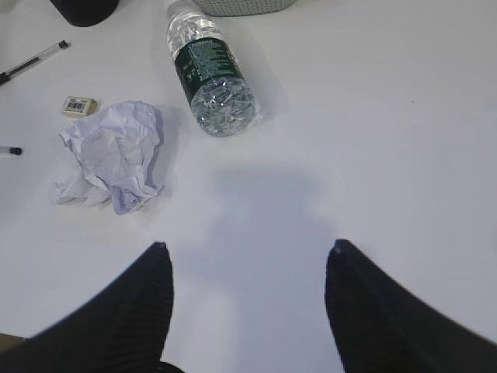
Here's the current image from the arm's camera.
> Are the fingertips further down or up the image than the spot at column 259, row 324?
up
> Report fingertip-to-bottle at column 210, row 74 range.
0.256 m
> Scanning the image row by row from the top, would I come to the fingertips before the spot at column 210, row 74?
no
